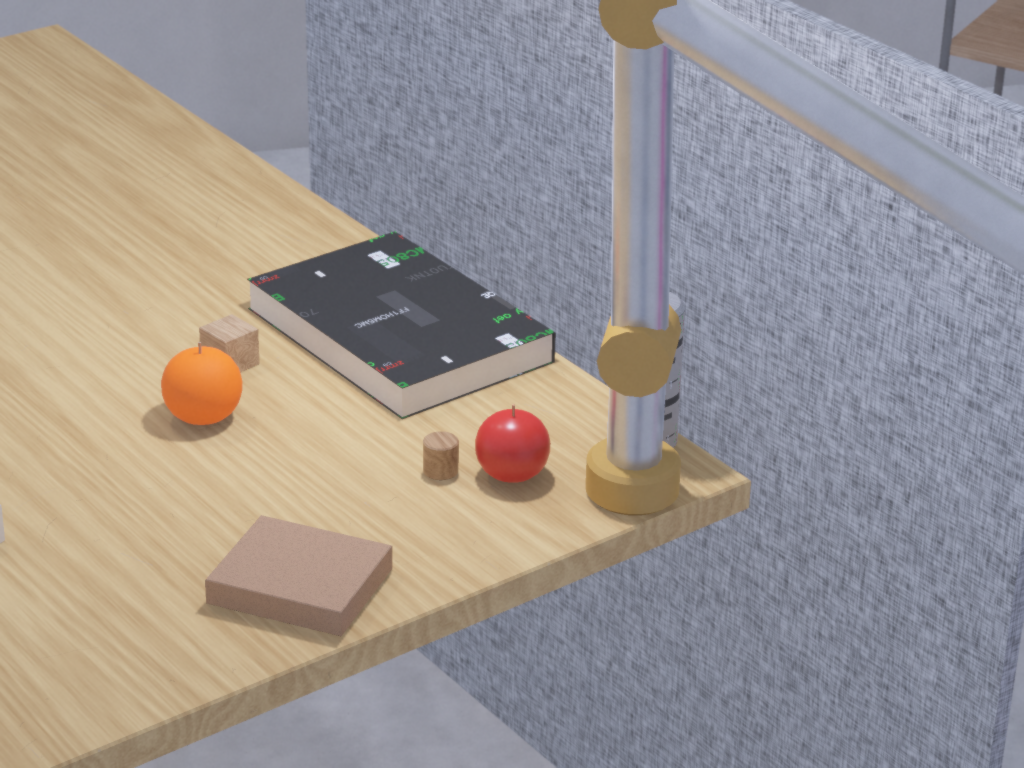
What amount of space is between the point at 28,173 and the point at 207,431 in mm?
545

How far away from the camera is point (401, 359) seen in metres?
2.109

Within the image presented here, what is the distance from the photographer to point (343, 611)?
1.808 meters

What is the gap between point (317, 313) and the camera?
2.177 metres

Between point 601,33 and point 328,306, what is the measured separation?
0.548 meters

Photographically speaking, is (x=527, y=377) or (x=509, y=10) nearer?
(x=527, y=377)

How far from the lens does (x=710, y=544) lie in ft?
8.805

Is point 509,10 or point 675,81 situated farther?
point 509,10

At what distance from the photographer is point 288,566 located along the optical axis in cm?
185.3

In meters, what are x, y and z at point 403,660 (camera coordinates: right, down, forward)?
(-0.145, 0.368, 3.285)

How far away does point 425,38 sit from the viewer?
2.848 m

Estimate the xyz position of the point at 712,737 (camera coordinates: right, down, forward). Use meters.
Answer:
(0.227, 0.400, 2.792)

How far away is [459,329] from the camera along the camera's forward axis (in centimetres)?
215.7

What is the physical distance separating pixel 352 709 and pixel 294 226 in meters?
0.984

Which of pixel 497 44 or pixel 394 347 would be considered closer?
pixel 394 347

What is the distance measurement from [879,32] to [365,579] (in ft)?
10.633

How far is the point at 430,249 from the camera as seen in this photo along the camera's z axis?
2.976 metres
